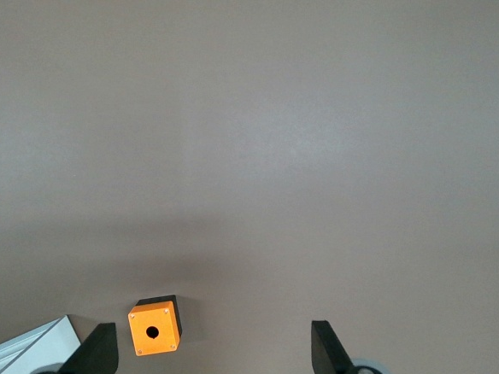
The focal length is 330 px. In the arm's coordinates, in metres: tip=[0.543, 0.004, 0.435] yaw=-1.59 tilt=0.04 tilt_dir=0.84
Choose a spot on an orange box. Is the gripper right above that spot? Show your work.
Orange box: pixel (155, 324)
Spot straight below the gripper: (235, 217)
Offset right in the picture ≈ -0.140 m
Offset up in the picture ≈ -0.177 m
Picture right, in the arm's axes = (cos(yaw), sin(yaw)) = (cos(-1.59), sin(-1.59)) = (-0.019, -1.000)
Picture up, in the arm's axes = (-sin(yaw), cos(yaw)) = (1.000, -0.019)
Move = offset right × picture right + offset up × picture up = -0.140 × (-0.019, -1.000) + (-0.177) × (1.000, -0.019) = (-0.174, 0.143) m
New position = tip + move = (0.543, 0.004) + (-0.174, 0.143) = (0.369, 0.147) m
Length of the move = √((-0.174)² + 0.143²) = 0.225 m
Lined up (within 0.02 m)? 0.225 ≥ 0.02, so no
